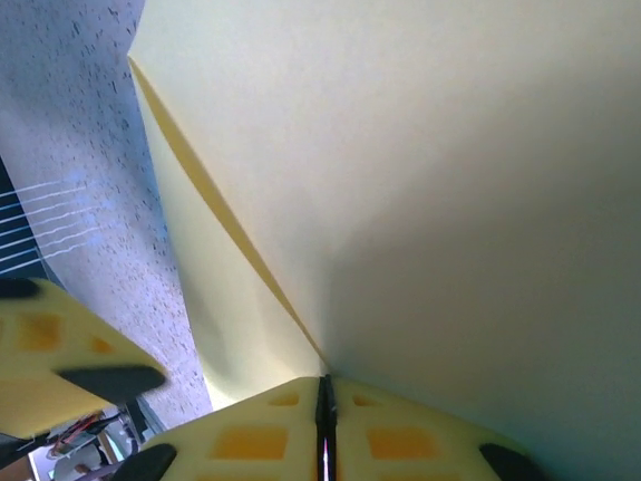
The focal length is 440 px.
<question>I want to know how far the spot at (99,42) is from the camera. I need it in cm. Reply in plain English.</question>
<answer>The spot at (99,42) sits 13.5 cm from the camera.</answer>
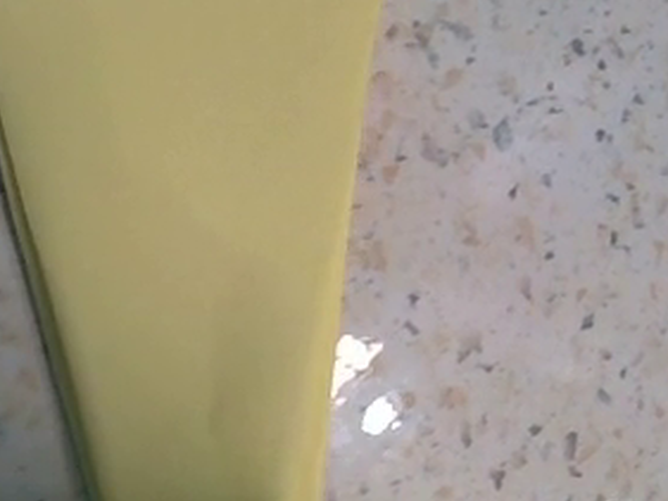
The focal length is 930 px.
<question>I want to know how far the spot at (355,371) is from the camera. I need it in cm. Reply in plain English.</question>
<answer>The spot at (355,371) sits 10.3 cm from the camera.</answer>
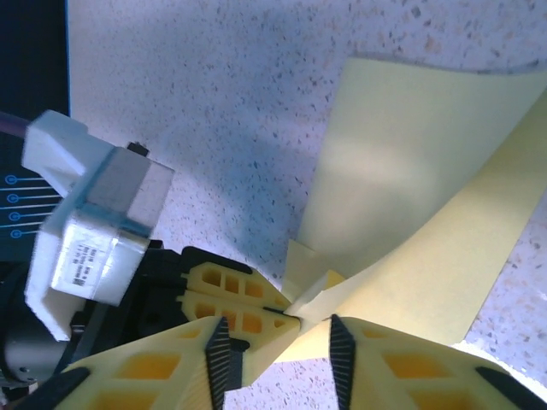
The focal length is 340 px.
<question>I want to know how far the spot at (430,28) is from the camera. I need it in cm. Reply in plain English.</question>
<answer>The spot at (430,28) sits 13.5 cm from the camera.</answer>
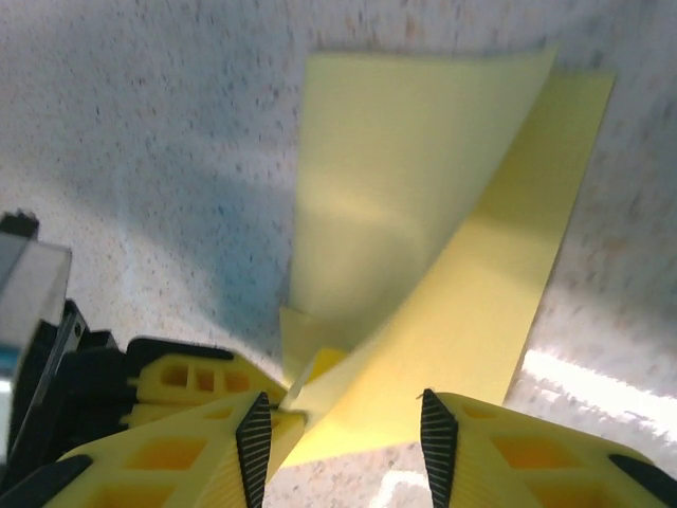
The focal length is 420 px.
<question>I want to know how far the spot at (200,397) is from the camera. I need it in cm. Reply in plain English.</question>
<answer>The spot at (200,397) sits 14.9 cm from the camera.</answer>
